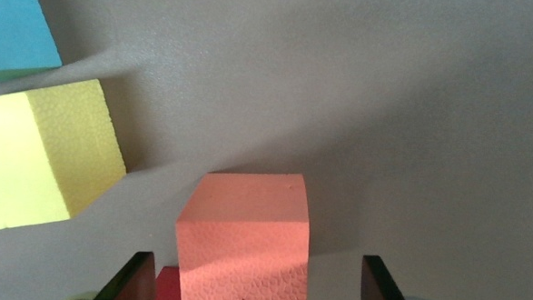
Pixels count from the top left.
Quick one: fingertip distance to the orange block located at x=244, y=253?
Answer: 1.3 cm.
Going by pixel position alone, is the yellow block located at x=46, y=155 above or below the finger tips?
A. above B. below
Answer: A.
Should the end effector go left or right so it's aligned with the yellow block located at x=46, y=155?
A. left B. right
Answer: A.
